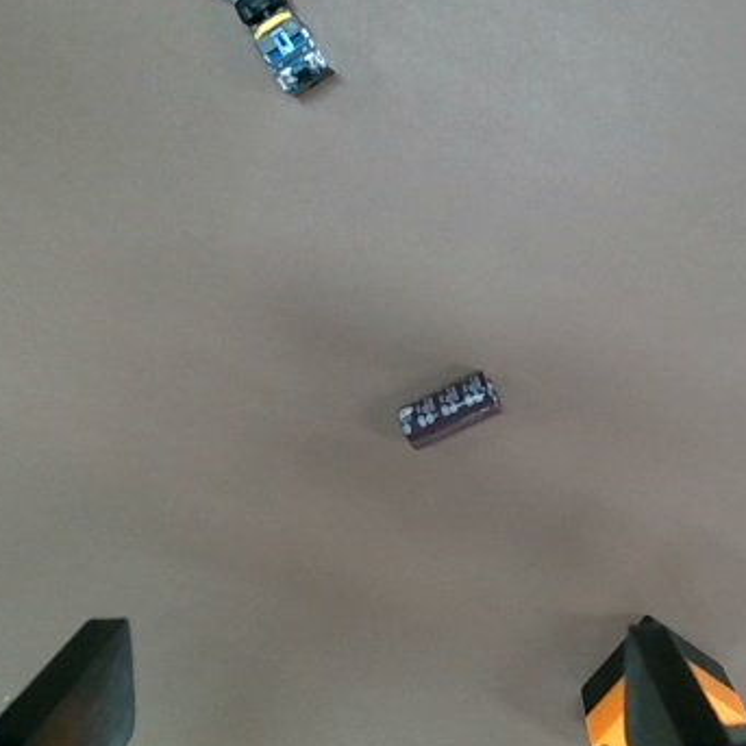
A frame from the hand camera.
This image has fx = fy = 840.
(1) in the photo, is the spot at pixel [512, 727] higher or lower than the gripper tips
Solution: Lower.
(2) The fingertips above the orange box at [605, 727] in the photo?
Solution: Yep.
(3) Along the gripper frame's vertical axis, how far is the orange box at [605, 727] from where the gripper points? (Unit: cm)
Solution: 23.4 down
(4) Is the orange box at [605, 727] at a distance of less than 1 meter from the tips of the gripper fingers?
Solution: Yep.
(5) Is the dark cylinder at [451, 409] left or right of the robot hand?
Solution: right
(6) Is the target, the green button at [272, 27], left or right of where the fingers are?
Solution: left
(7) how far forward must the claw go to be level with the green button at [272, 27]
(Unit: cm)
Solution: 34.4
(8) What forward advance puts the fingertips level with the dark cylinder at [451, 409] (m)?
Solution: 0.372
